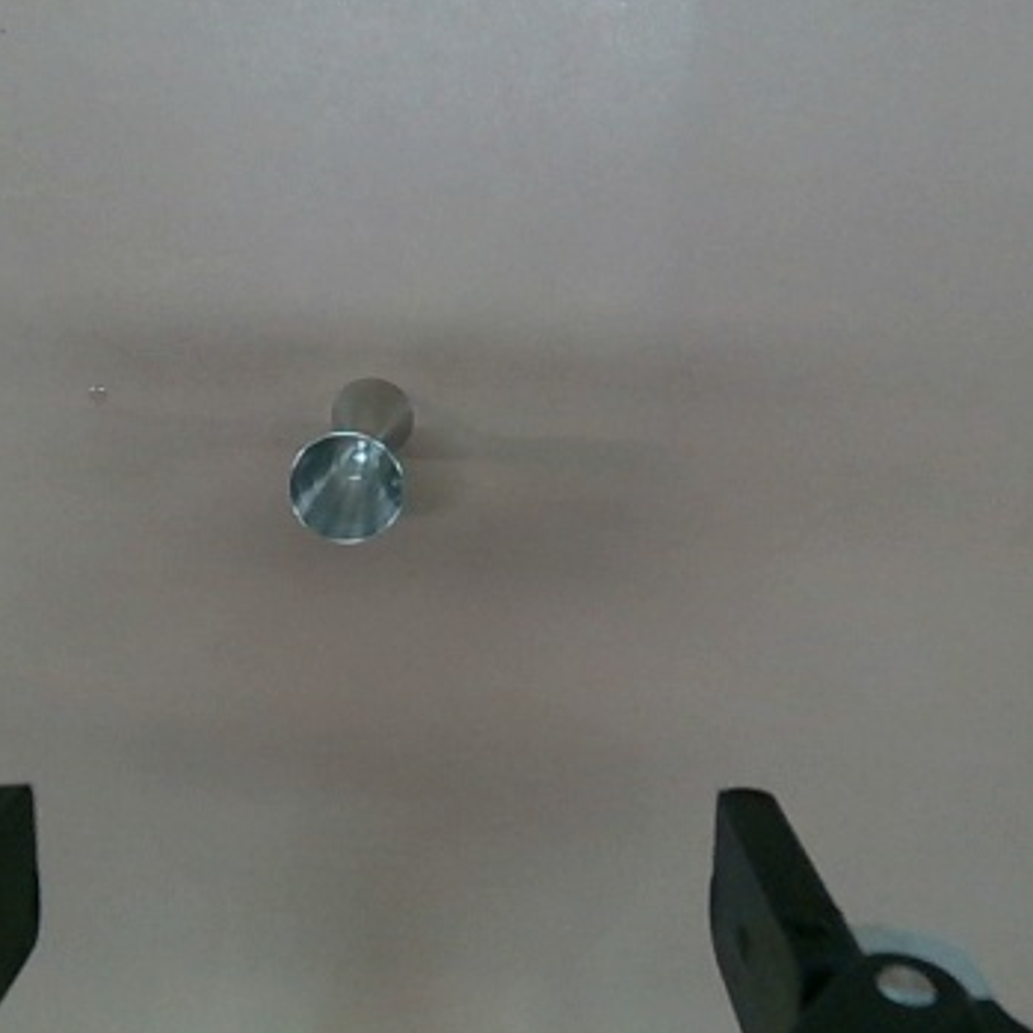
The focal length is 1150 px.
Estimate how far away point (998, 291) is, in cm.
56.5
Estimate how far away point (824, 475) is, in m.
0.587
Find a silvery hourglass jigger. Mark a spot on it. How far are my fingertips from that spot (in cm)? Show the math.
Where the fingertips would meet: pixel (382, 807), depth ~ 16.4 cm
Silvery hourglass jigger: pixel (347, 478), depth ~ 47.4 cm
Forward = object depth - fingertip depth = 47.4 - 16.4 = 31.0 cm
Right of the fingertips ~ -3.4 cm
Down from the fingertips ~ -1.9 cm
Total distance = sqrt(forward**2 + right**2 + down**2) = sqrt(31.0**2 + (-3.4)**2 + (-1.9)**2) = 31.2 cm
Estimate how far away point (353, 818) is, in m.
0.631
